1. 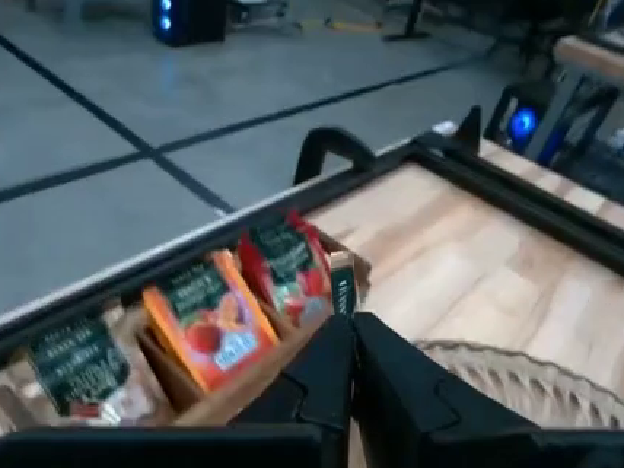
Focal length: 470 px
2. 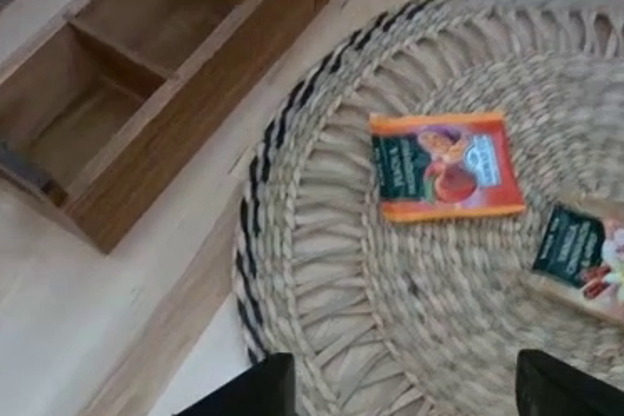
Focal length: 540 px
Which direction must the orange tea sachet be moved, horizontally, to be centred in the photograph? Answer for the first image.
right
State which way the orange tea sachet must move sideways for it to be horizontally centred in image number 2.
left
